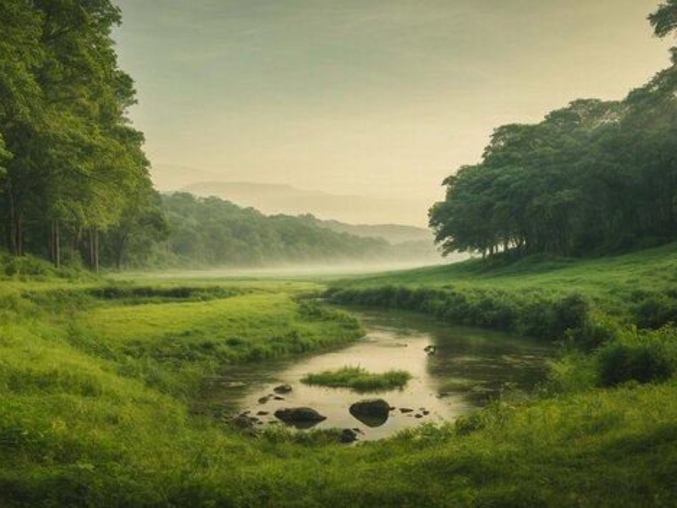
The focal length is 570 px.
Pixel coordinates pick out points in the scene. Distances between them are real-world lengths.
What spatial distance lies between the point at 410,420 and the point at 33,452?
13.9m

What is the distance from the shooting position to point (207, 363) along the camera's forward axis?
29549 mm

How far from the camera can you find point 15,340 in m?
20.6

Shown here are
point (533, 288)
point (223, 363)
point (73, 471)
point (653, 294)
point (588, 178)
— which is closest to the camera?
point (73, 471)

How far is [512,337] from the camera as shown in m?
41.9

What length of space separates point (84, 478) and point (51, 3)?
147ft

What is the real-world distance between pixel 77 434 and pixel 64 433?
1.03ft

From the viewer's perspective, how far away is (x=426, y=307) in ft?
200

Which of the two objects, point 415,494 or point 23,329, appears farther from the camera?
point 23,329

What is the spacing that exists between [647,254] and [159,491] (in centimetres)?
5879

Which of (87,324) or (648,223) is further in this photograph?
(648,223)

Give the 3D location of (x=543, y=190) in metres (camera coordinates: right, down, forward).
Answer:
(25.20, -7.88, 72.69)

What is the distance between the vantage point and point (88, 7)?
53320 mm

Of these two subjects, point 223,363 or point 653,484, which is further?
point 223,363

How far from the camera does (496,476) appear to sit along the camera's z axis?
11.7m

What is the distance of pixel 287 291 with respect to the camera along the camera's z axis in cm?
7657

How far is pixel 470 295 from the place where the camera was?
54.7m

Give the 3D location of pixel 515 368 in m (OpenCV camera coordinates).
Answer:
(9.45, 6.14, 31.39)

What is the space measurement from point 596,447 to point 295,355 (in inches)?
968

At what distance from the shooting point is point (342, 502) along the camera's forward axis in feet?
34.2

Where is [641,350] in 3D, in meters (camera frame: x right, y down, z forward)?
(11.25, 3.62, 22.15)

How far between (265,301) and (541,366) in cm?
2957

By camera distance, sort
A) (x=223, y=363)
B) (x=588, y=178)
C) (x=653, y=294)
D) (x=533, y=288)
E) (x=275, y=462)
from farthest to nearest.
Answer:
(x=588, y=178) → (x=533, y=288) → (x=653, y=294) → (x=223, y=363) → (x=275, y=462)
